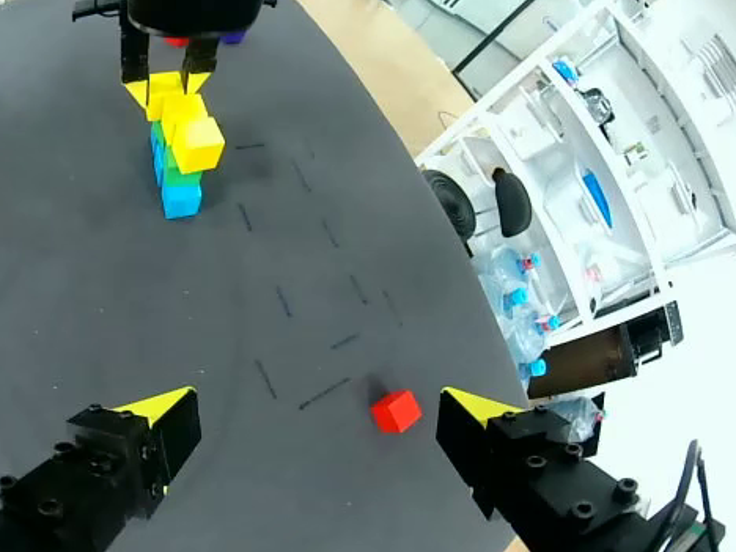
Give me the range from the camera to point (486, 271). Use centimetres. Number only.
124.2
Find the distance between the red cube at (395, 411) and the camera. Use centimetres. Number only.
28.1
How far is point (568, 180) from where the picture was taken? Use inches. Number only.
46.2
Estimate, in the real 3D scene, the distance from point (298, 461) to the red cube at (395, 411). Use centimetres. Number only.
9.7
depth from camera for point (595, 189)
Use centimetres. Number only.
115.9
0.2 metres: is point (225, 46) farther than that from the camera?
yes
